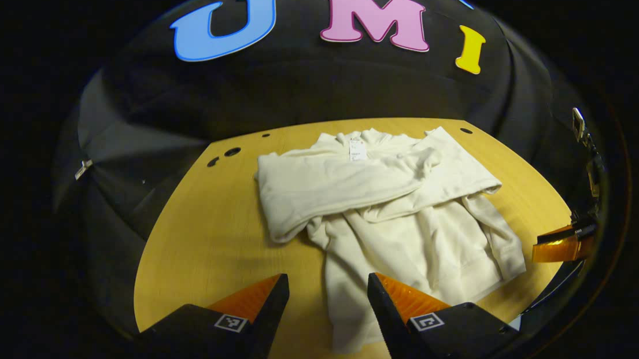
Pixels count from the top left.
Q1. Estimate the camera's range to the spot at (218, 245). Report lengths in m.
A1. approximately 0.232 m

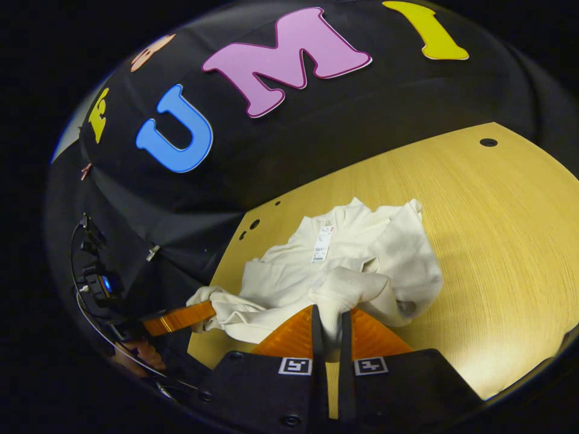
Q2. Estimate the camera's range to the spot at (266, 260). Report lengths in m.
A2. approximately 0.503 m

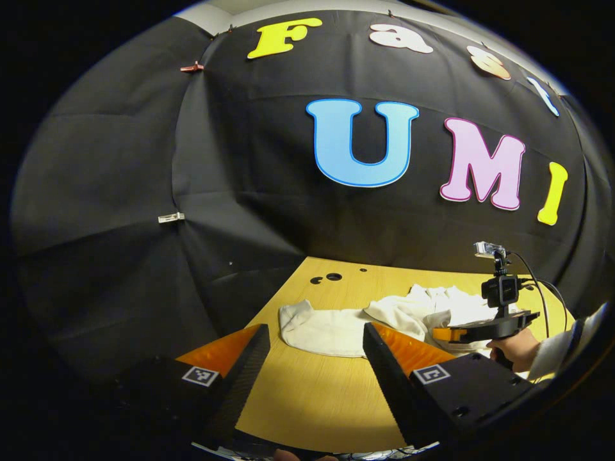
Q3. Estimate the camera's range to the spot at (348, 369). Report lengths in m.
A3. approximately 0.288 m

